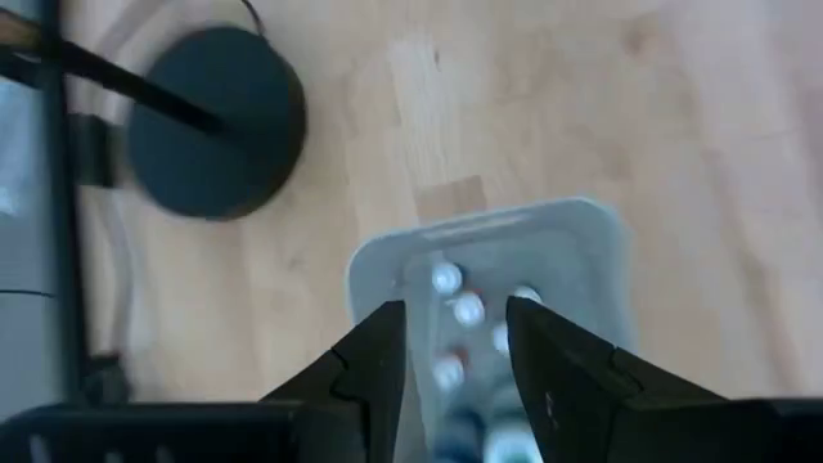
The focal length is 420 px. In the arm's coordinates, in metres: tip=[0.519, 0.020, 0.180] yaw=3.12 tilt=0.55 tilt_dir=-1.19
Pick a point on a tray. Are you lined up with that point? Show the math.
Tray: at (592, 245)
Where the gripper would land: (491, 302)
Gap right in the picture ≈ 0.062 m
Gap up in the picture ≈ 0.035 m
Picture right, in the arm's axes = (cos(yaw), sin(yaw)) = (cos(3.12), sin(3.12)) = (-1.000, 0.022)
Picture up, in the arm's axes = (-sin(yaw), cos(yaw)) = (-0.022, -1.000)
Move = gap right · picture right + gap up · picture up = 0.062 · (-1.000, 0.022) + 0.035 · (-0.022, -1.000) = (-0.063, -0.034) m
Target = tip + move = (0.519, 0.020) + (-0.063, -0.034) = (0.456, -0.014) m
Length of the move = √((-0.063)² + (-0.034)²) = 0.072 m
Lined up (within 0.02 m)? 0.072 ≥ 0.02, so no
